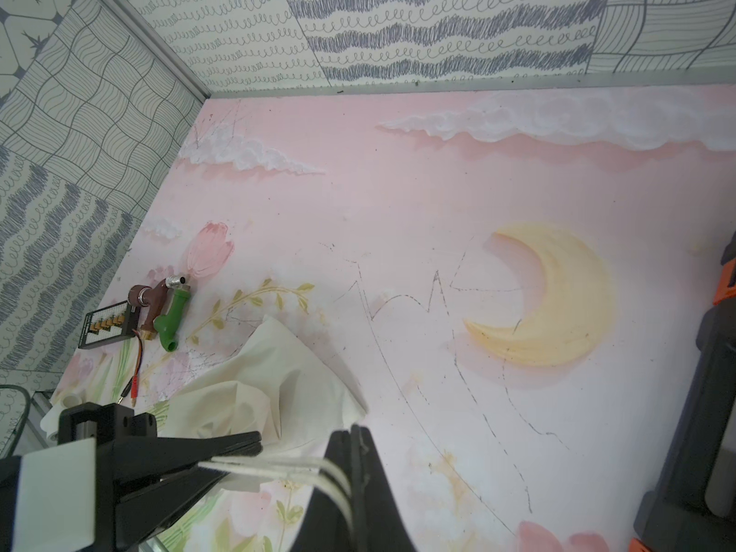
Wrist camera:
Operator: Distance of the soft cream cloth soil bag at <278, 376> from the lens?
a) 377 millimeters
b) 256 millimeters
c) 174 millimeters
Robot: a
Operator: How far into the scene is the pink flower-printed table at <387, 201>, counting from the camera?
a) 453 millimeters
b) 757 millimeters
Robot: a
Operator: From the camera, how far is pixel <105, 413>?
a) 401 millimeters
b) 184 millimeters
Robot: b
